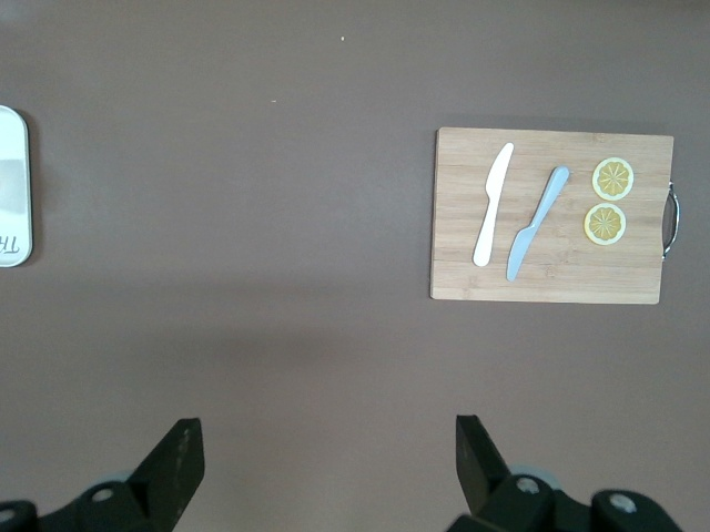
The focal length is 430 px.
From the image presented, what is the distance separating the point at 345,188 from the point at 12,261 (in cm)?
48.1

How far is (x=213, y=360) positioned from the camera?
2.034ft

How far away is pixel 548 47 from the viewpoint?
1.933 feet

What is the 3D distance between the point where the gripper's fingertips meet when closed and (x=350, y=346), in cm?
46.0

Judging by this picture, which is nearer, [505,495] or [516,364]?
[505,495]

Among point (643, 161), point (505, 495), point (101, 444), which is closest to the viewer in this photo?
point (505, 495)

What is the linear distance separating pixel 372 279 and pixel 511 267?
19.7 cm

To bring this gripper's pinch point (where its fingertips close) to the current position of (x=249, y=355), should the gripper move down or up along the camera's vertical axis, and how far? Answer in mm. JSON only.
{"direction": "down", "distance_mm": 67}

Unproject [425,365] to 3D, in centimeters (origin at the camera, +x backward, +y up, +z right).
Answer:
(-62.5, -14.2, 9.8)

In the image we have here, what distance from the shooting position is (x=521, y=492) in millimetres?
100

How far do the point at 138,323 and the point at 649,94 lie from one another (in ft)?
2.605

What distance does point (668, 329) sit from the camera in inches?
24.58

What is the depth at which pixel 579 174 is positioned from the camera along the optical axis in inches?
23.19

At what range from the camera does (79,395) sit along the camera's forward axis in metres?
0.621

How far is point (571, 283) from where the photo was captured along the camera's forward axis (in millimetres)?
604

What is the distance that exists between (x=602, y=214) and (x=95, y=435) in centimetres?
79.6

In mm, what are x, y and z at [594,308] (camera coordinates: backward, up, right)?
(-620, -60, 343)

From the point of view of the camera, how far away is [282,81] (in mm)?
589

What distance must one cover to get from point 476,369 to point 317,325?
240 millimetres

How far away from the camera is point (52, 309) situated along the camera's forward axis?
61.0cm

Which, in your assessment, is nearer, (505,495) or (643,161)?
(505,495)

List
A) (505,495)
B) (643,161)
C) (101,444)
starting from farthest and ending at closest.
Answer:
1. (101,444)
2. (643,161)
3. (505,495)

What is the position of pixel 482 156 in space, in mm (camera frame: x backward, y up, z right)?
(-587, 152, 170)

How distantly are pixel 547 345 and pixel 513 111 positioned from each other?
13.32 inches

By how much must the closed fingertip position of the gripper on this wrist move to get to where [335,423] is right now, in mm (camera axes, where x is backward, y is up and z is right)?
(-466, -170, -22)

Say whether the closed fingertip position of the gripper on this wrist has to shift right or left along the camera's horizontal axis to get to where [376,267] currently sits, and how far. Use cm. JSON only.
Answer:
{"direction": "right", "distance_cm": 3.8}
